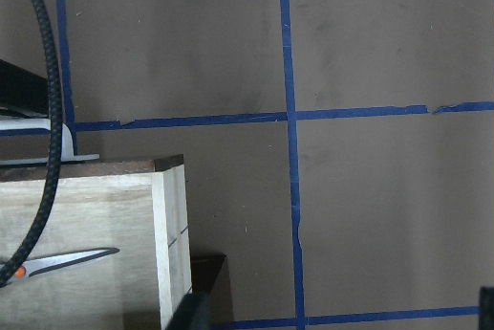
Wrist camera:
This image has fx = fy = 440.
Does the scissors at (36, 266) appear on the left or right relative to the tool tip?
My answer: left.
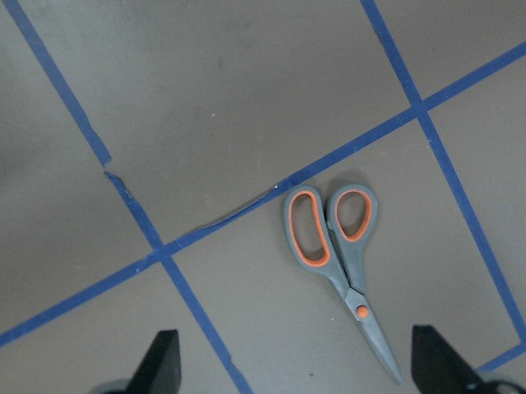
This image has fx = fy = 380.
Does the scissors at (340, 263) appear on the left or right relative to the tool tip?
My answer: right.
